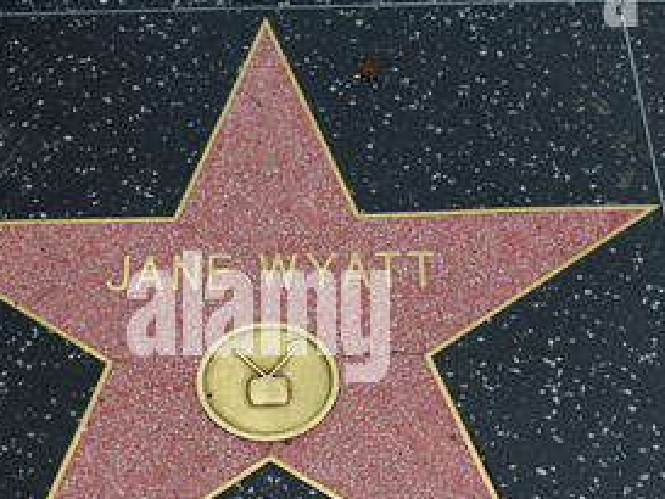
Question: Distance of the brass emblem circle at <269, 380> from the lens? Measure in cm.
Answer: 159.6

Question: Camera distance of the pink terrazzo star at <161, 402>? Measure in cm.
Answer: 159.7

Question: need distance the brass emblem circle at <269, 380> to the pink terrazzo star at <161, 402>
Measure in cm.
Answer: 12.2

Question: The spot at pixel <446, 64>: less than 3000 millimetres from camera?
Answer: Yes.

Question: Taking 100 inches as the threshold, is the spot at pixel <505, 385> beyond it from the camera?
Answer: No.

